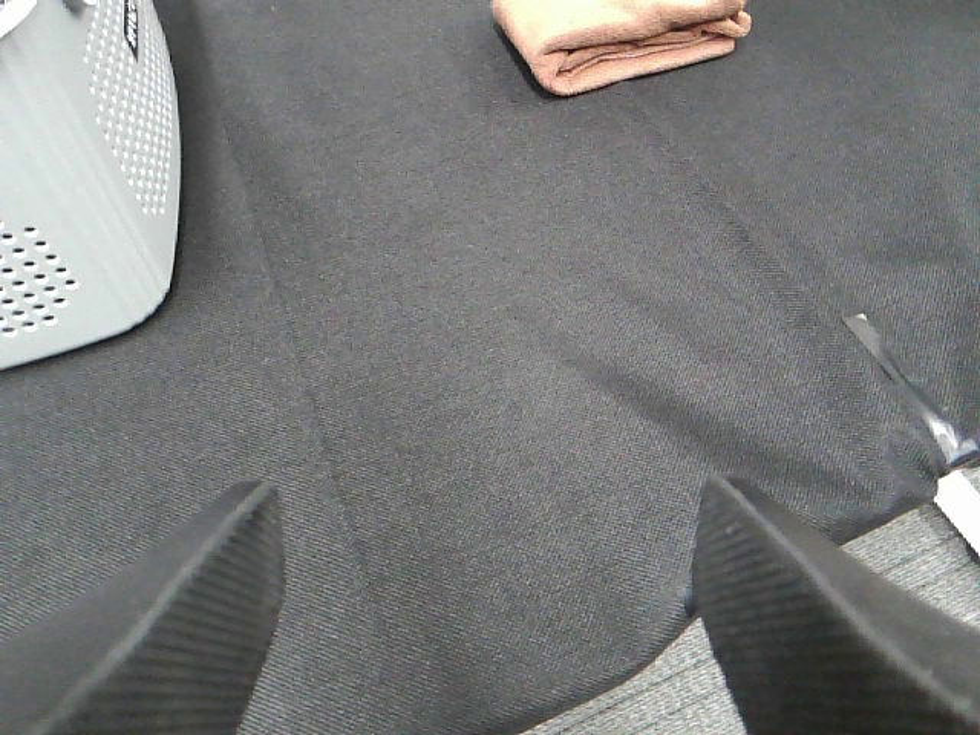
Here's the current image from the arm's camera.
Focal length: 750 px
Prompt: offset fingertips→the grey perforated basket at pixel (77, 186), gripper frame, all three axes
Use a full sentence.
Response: Expressed in the hand's own frame, the displacement to the grey perforated basket at pixel (77, 186) is 0.184 m to the left, 0.012 m up and 0.251 m forward.

